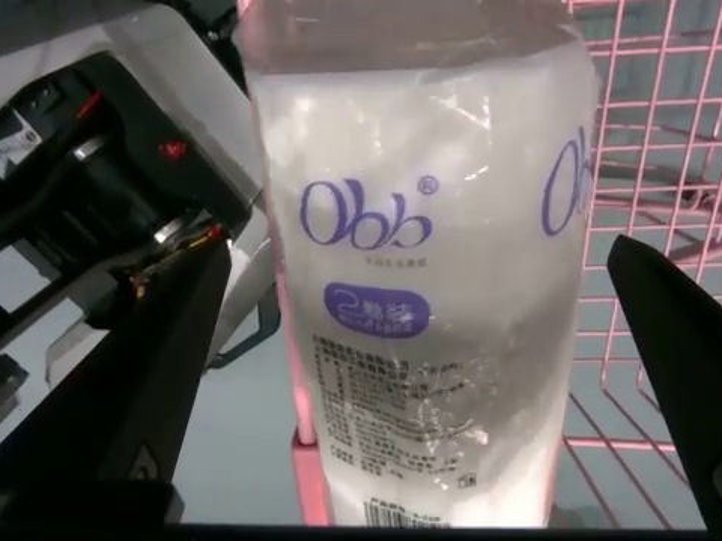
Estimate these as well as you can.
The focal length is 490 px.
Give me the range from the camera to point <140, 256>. about 0.762 metres
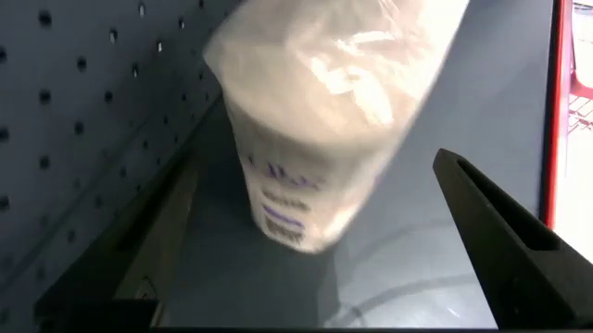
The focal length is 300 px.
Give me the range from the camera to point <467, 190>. about 0.101 metres
